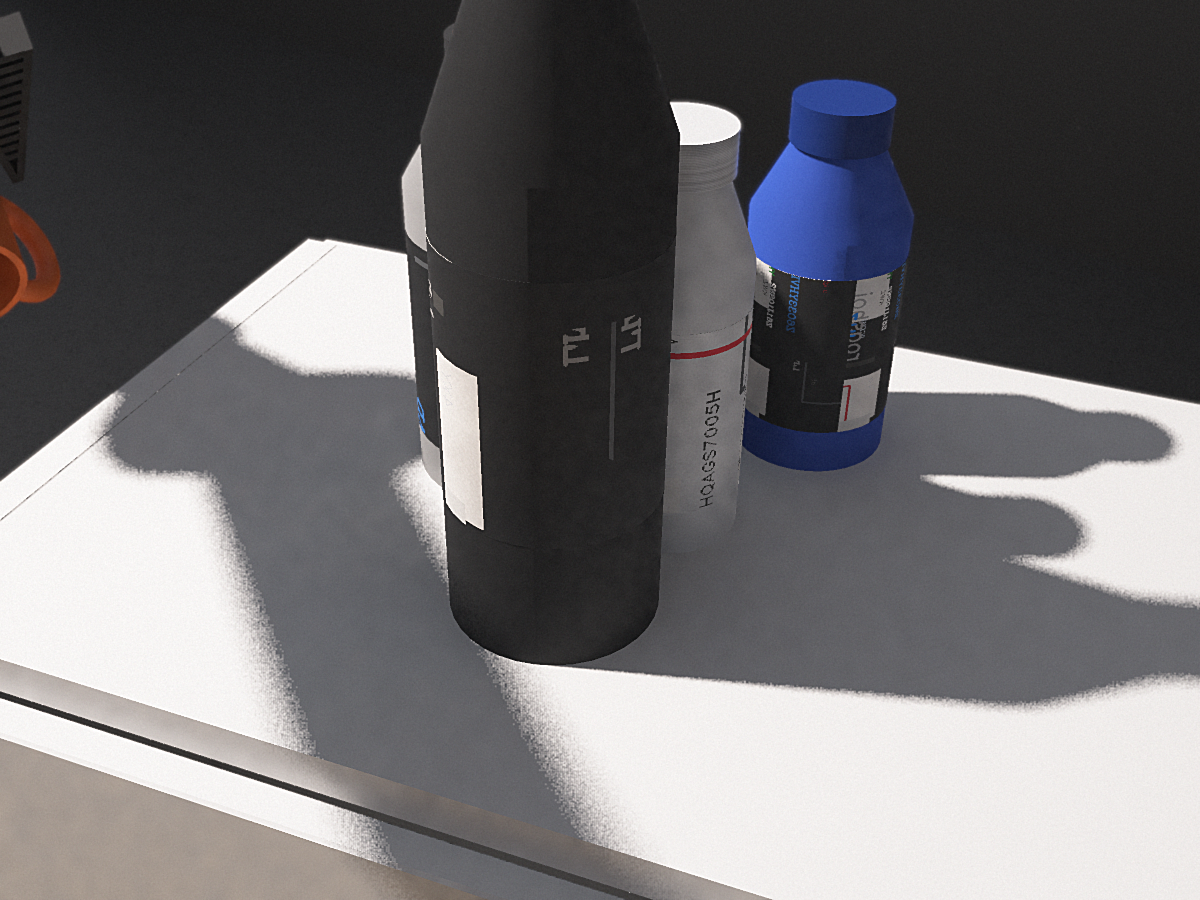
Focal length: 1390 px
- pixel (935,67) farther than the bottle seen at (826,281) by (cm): 267.4
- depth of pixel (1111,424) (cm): 47.6
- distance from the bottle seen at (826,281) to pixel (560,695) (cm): 14.6
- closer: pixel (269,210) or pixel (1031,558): pixel (1031,558)
